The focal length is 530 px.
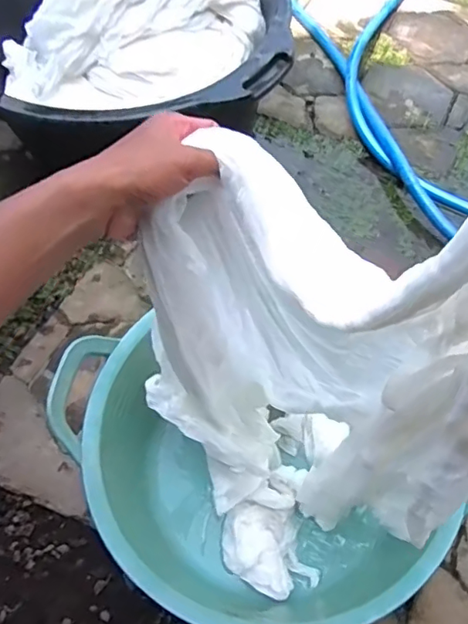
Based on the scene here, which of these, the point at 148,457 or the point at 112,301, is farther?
the point at 112,301

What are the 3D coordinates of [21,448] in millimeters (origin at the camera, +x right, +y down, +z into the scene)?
(-272, 178, 716)

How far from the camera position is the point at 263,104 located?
3.418 ft

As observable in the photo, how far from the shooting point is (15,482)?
27.48 inches

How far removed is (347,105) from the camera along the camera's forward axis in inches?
40.63

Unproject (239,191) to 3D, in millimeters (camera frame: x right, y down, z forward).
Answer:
(5, -85, 389)

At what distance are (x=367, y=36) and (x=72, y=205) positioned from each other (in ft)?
3.242

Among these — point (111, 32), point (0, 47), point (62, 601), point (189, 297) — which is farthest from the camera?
point (0, 47)

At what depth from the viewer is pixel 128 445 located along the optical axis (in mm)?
630

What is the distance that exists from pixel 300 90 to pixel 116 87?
397 mm

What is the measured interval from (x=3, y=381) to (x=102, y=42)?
1.635 feet

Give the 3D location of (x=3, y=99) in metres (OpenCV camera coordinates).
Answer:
(-0.305, -0.283, 0.768)

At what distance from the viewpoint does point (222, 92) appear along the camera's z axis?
0.746 m

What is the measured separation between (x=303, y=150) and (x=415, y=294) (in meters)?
0.767

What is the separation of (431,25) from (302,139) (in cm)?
49.2

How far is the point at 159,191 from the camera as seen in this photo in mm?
374

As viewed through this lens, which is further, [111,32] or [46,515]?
[111,32]

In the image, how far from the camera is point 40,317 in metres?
0.831

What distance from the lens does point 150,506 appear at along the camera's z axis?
64.1 cm

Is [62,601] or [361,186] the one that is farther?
[361,186]

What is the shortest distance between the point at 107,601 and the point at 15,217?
496 mm

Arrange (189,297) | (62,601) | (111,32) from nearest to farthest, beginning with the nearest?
1. (189,297)
2. (62,601)
3. (111,32)

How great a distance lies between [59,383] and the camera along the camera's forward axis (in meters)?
0.555
